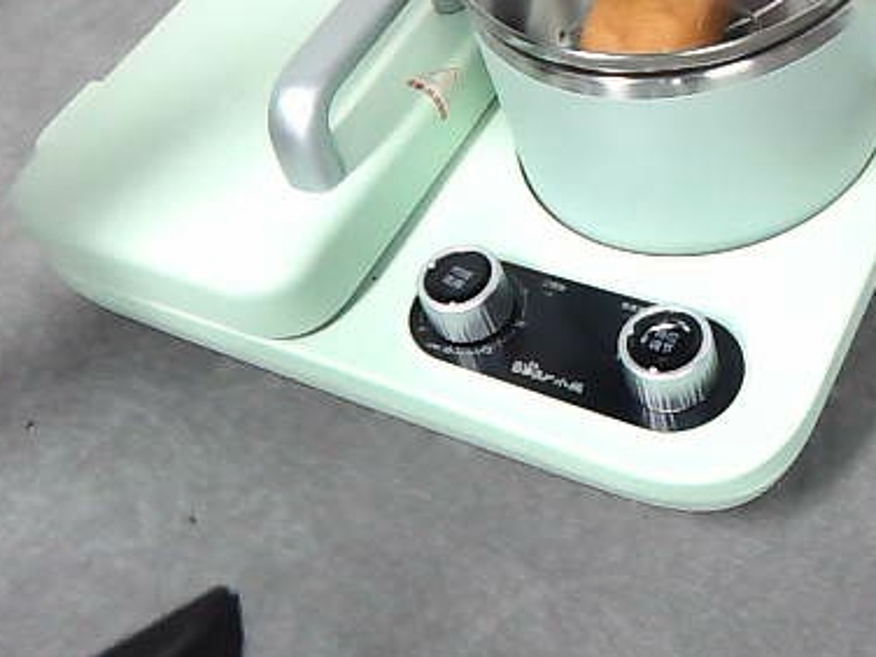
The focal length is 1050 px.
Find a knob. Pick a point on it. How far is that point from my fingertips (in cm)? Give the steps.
Where the fingertips would meet: pixel (588, 619), depth ~ 12.3 cm
Knob: pixel (667, 348), depth ~ 35.9 cm
Forward = object depth - fingertip depth = 35.9 - 12.3 = 23.6 cm
Right of the fingertips ~ 2.9 cm
Down from the fingertips ~ -3.6 cm
Total distance = sqrt(forward**2 + right**2 + down**2) = sqrt(23.6**2 + 2.9**2 + (-3.6)**2) = 24.0 cm
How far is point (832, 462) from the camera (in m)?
0.400
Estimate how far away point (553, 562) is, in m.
0.396
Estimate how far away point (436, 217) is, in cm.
43.6
